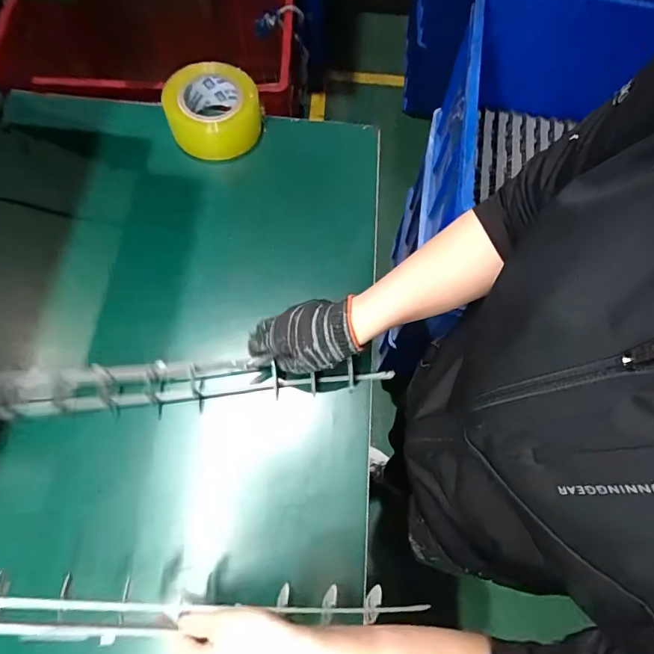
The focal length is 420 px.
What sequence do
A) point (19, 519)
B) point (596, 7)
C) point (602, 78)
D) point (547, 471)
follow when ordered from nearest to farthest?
point (547, 471)
point (19, 519)
point (596, 7)
point (602, 78)

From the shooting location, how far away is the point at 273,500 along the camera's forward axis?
0.466 metres

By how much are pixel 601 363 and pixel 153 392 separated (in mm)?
444

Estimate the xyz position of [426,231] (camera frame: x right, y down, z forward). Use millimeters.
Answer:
(220, -209, 943)

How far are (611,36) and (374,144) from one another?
897 mm

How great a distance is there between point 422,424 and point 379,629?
0.181 meters

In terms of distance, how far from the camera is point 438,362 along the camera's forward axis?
1.636ft

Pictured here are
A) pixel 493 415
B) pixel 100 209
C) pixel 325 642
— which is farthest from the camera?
pixel 100 209

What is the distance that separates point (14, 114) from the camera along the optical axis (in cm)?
65.9

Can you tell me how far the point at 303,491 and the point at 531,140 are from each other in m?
0.909

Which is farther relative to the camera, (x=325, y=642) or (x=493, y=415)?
(x=325, y=642)

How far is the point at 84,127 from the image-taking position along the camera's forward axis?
64.7 cm

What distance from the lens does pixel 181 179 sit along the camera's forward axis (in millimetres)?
647

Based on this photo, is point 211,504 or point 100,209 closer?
point 211,504

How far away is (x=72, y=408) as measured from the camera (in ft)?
1.574

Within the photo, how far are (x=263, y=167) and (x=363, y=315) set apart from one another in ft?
1.121

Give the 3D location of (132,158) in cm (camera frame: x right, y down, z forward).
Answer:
(-28.2, -24.4, 63.7)

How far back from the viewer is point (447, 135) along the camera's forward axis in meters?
0.853

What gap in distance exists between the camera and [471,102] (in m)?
0.765

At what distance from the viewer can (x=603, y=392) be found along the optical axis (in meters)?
0.207

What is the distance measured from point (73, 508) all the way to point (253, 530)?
0.195 m

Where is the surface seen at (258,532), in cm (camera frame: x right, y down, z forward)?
(-7.5, 22.7, 45.8)
